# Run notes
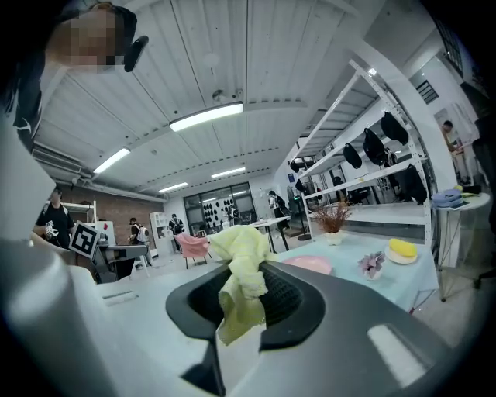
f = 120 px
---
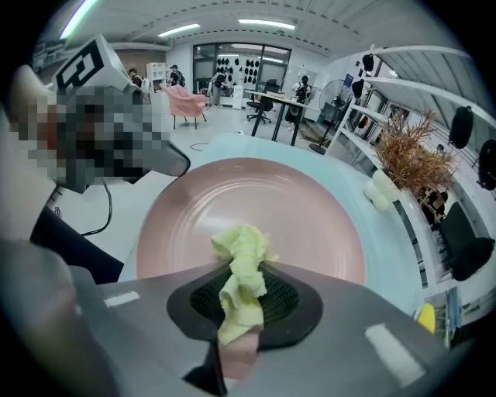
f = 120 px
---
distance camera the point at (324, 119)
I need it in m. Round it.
3.0
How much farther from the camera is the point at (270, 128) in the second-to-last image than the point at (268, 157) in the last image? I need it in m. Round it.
2.4
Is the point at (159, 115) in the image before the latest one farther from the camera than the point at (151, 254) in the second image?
Yes
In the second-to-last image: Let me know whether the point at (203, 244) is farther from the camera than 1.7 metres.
Yes
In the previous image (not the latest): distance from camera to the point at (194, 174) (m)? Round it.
3.8
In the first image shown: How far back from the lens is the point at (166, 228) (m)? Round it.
4.6
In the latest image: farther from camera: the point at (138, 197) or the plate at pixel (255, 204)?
point at (138, 197)
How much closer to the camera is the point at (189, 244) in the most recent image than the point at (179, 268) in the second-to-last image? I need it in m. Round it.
2.3
